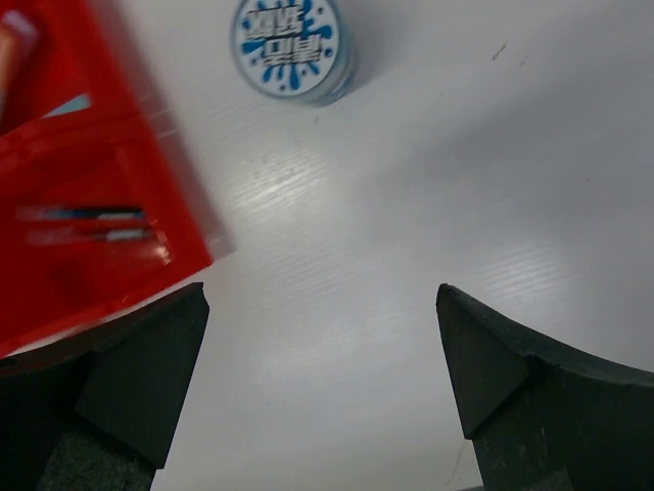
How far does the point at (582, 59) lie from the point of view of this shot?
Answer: Approx. 257 millimetres
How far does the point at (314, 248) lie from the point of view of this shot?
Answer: Approx. 317 millimetres
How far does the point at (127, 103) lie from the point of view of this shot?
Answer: Approx. 277 millimetres
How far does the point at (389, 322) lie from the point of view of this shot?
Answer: Approx. 324 millimetres
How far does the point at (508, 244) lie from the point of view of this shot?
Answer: Approx. 294 millimetres
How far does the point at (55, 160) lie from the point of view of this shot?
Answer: Approx. 268 millimetres
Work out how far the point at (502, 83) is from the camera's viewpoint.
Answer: Approx. 268 millimetres
